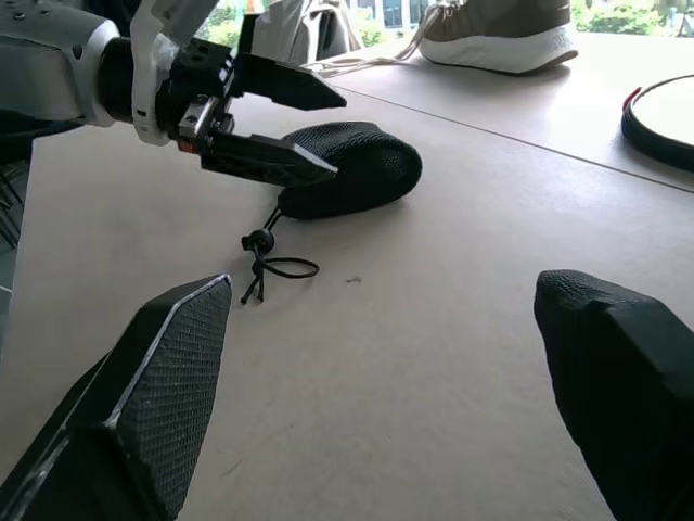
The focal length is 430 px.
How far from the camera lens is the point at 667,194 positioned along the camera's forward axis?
26.4 cm

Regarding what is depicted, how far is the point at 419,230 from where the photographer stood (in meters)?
0.27

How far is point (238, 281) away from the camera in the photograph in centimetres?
25.5

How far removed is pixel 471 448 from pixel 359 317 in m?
0.08

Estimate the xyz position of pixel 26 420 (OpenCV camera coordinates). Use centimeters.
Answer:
(-14.4, 7.4, 19.4)

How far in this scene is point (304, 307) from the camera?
22.8cm

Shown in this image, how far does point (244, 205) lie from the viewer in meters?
0.34

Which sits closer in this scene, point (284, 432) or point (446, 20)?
point (284, 432)

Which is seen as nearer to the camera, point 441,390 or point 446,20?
point 441,390

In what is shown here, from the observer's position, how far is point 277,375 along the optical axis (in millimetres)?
193

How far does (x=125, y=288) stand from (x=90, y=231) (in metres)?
0.11

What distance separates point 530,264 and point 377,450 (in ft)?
0.43

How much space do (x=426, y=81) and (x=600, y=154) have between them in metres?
0.29

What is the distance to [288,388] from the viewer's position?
0.609ft

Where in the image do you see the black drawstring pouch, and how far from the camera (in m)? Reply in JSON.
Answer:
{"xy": [357, 167], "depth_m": 0.282}

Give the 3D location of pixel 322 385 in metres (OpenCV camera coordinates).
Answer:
(-0.008, 0.055, 0.184)

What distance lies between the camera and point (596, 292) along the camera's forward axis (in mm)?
80

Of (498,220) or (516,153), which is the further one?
(516,153)
